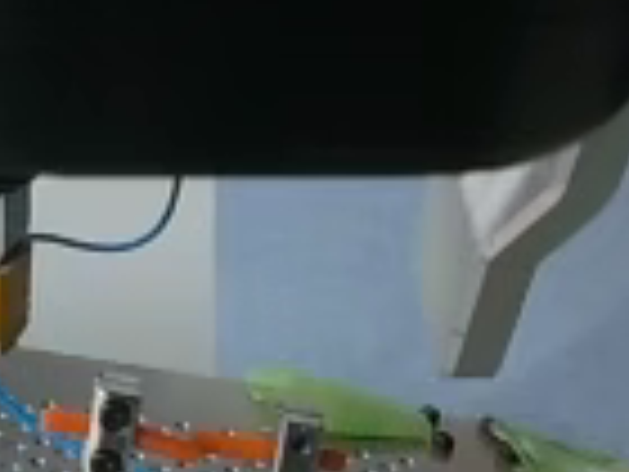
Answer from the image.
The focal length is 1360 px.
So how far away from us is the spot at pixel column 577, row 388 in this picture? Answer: approx. 766 mm
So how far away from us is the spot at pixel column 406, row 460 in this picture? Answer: approx. 615 mm
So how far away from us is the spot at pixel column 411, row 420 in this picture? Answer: approx. 653 mm
